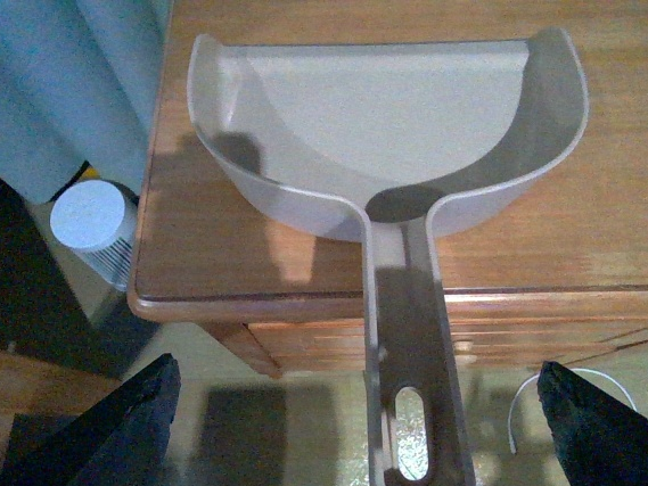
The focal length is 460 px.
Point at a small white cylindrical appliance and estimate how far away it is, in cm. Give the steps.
Position in the image: (92, 216)
Edges: (80, 257), (129, 201)
Span in pixels = √((129 - 80)² + (257 - 201)²) = 74 px
Real span ≈ 10.7 cm
Depth = focal length × real span / span in pixels = 460 × 10.7 / 74 = 66.5 cm
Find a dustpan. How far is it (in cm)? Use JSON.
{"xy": [391, 147], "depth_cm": 29.0}
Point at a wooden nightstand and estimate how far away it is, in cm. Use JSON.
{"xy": [571, 278], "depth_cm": 25.8}
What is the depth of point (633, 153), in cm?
28.5
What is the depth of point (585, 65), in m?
0.308
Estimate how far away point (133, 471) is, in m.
0.082
